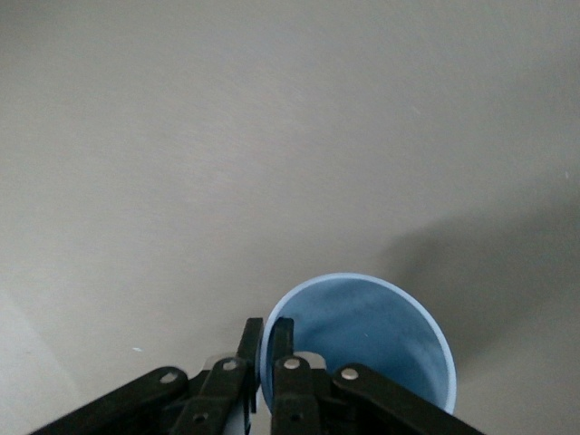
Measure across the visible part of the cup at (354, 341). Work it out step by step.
Actual span ~ 7.3 cm
Opposite edges: (262, 339), (447, 344)
Span in the image = sqrt((447 - 262)**2 + (344 - 339)**2) = 185 px
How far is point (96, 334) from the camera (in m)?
0.363
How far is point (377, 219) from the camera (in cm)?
22.4
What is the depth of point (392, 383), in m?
0.106
